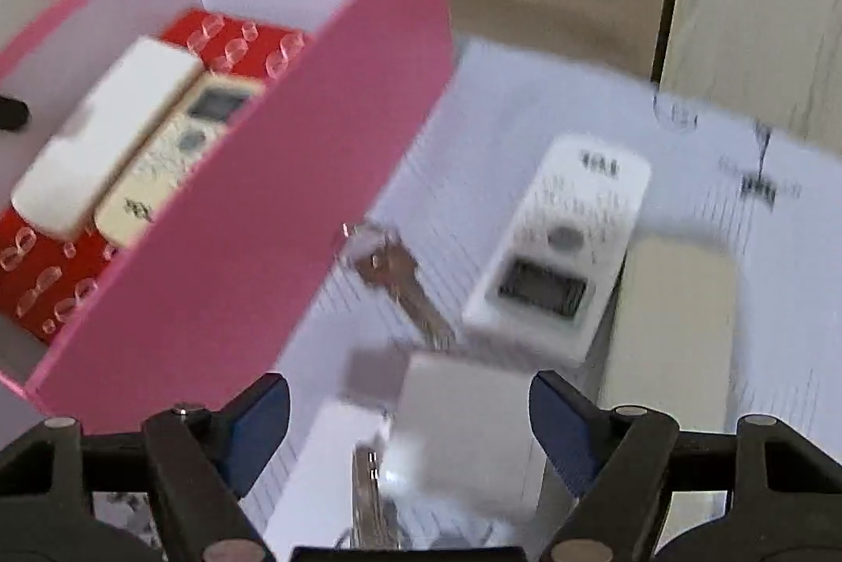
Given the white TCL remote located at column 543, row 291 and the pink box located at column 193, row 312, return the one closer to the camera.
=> the pink box
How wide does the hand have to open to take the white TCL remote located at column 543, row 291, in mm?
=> 53 mm
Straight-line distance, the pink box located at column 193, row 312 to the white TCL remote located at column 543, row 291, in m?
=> 0.139 m
